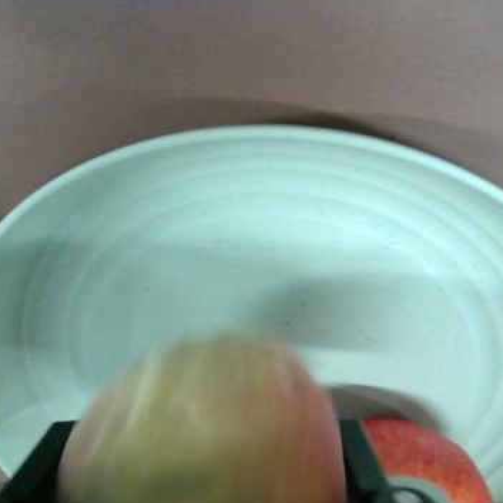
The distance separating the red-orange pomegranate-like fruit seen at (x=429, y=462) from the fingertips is 7.4 centimetres.
